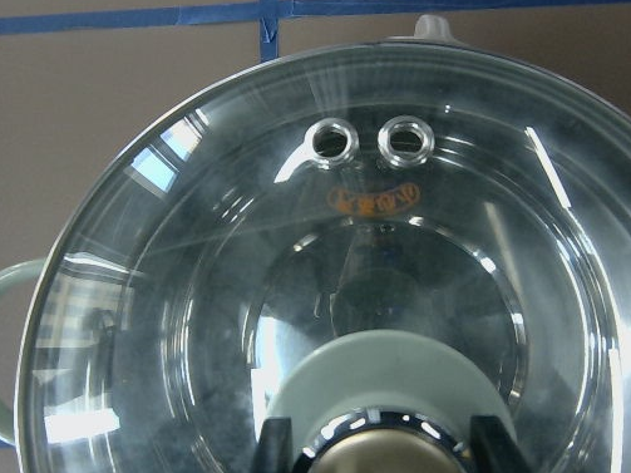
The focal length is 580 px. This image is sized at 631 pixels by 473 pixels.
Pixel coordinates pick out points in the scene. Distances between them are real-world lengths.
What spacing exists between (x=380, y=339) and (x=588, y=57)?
22.7 cm

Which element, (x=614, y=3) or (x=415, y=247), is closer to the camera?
(x=415, y=247)

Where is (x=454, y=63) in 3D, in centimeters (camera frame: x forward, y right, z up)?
(17.6, 4.3, 5.3)

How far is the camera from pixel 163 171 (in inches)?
7.54

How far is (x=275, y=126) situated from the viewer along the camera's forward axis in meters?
0.194

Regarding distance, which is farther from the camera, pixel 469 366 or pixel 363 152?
pixel 363 152

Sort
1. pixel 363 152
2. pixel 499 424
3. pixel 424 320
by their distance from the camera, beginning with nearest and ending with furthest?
pixel 499 424, pixel 363 152, pixel 424 320

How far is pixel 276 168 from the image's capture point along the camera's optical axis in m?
0.206

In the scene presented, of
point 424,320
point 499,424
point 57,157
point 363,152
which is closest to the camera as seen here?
point 499,424

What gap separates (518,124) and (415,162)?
0.038 meters

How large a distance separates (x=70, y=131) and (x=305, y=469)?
0.882ft

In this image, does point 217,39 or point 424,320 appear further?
point 217,39

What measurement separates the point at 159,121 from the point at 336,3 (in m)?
0.170

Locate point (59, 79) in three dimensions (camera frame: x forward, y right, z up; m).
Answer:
(0.332, -0.144, 0.088)

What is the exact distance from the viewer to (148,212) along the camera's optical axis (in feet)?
0.648

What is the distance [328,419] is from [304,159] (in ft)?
0.324

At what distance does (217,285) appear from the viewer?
0.219m

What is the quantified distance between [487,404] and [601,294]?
79 mm

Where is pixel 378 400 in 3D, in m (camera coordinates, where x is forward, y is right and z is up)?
(0.138, 0.015, -0.039)

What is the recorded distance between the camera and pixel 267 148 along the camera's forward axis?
7.86 inches

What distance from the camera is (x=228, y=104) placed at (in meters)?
0.184

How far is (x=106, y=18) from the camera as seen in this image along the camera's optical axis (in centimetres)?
32.7

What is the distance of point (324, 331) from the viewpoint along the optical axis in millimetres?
263
